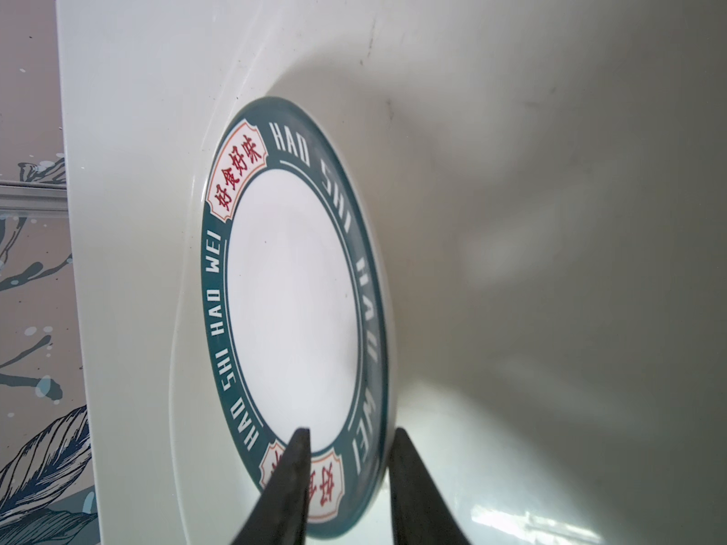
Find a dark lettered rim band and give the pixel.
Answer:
(215, 293)

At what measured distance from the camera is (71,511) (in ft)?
1.552

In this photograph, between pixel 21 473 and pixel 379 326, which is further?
pixel 21 473

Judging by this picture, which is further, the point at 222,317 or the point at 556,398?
the point at 222,317

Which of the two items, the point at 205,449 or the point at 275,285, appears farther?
the point at 205,449

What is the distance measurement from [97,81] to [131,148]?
4.1 centimetres

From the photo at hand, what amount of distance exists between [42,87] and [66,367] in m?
0.414

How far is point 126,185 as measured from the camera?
20.5cm

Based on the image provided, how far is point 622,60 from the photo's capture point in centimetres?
6.5

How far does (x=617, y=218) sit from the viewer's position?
7.0cm

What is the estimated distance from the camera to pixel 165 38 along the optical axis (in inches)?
5.85

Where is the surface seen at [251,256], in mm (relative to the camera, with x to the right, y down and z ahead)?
(-62, -8, 165)

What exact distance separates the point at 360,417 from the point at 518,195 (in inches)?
3.15

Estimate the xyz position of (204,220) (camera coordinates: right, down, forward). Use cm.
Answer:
(-9.9, -3.0, 18.4)

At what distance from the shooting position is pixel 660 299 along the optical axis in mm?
67

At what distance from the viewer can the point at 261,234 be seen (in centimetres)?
15.4

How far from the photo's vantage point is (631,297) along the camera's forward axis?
7.0 centimetres

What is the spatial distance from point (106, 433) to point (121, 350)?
0.049 meters
